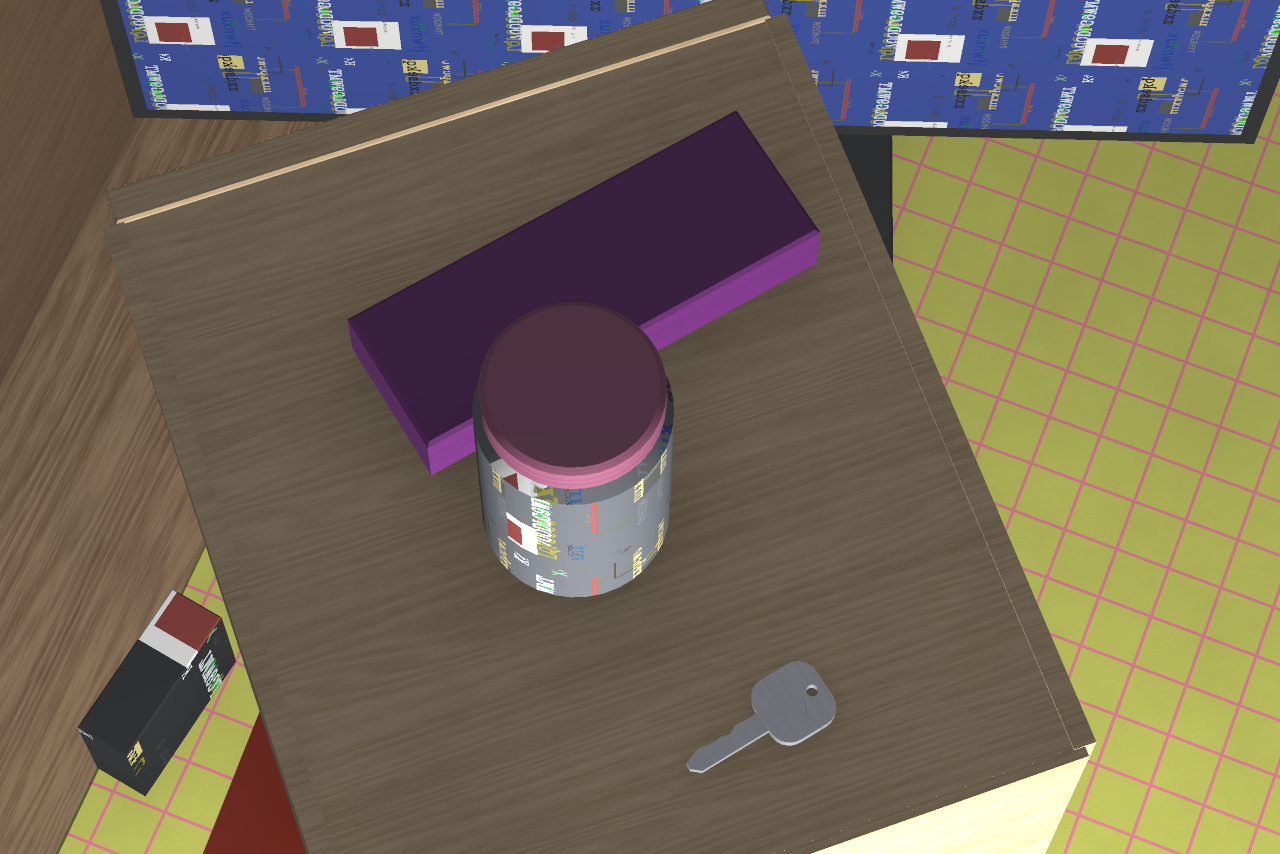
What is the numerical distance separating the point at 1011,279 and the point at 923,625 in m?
0.731

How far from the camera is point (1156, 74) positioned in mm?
1710

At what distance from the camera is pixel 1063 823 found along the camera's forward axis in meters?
1.714

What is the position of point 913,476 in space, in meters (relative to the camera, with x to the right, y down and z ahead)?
(0.092, 0.017, 1.140)

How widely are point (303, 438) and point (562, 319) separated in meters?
0.144

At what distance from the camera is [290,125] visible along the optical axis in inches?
101.60

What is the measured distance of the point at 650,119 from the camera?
3.905 feet

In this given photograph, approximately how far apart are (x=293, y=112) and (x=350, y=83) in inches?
1.85

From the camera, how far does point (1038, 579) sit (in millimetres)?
1764

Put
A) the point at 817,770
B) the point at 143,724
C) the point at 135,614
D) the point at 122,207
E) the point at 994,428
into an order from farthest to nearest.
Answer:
the point at 135,614, the point at 994,428, the point at 143,724, the point at 122,207, the point at 817,770

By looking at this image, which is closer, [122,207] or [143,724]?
[122,207]

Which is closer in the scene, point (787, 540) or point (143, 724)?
point (787, 540)

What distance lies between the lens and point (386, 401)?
3.757 feet

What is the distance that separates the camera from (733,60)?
119.9 cm

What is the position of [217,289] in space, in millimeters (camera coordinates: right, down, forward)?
(-146, -47, 1164)

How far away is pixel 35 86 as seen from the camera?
2339 millimetres

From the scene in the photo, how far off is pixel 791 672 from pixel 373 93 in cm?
71.2
